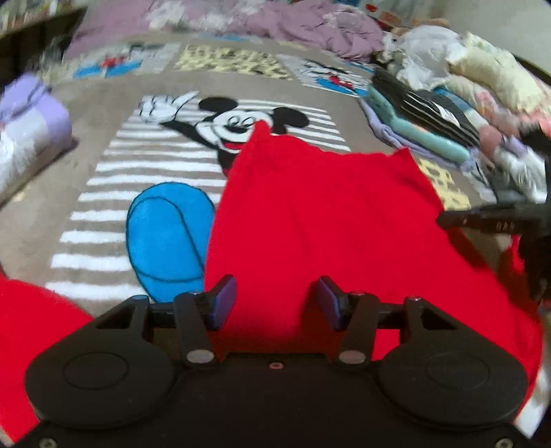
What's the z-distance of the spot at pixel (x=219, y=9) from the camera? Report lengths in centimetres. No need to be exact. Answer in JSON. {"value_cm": 88}
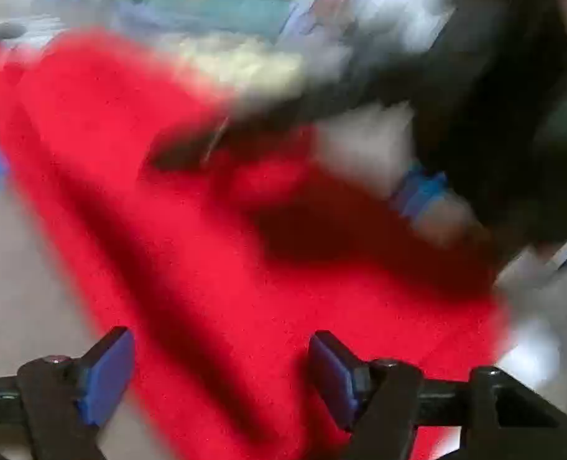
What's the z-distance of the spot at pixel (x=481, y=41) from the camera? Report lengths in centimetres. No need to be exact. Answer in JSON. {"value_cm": 14}
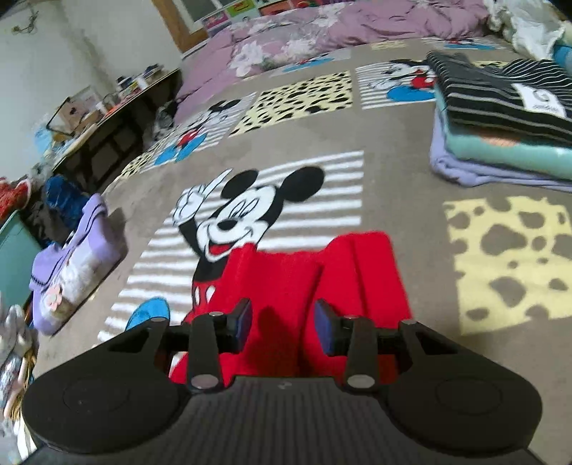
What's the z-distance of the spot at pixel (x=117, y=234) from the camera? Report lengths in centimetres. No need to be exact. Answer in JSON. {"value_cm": 43}
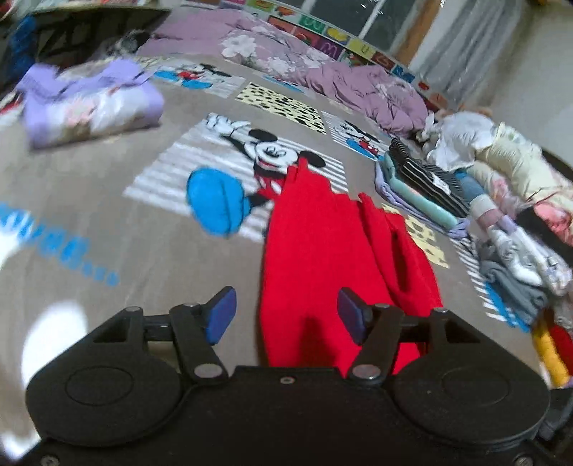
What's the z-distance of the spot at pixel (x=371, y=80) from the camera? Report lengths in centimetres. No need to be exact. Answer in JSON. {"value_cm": 138}
